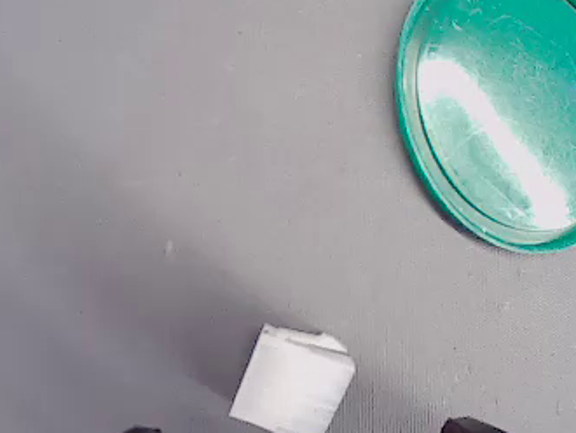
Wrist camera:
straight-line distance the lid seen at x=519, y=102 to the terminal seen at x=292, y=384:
9 centimetres
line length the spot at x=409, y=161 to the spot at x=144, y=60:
7 centimetres
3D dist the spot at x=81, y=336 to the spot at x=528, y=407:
13 centimetres
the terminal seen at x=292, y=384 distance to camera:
11 centimetres
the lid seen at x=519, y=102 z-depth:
12 centimetres
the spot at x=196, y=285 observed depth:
12 centimetres
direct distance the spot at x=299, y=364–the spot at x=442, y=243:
5 centimetres
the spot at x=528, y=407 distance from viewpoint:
12 centimetres
